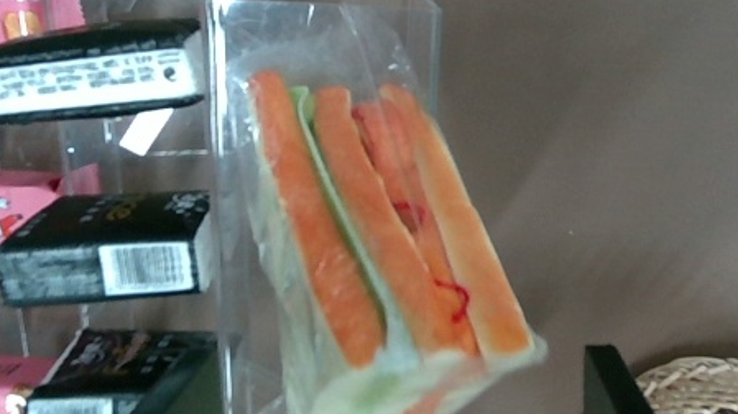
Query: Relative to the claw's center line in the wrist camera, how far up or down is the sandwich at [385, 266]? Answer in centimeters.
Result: Up: 2.0 cm
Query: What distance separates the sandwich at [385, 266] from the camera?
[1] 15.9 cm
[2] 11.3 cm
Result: [1]
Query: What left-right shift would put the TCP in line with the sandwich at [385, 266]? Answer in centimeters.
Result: Left: 0.6 cm
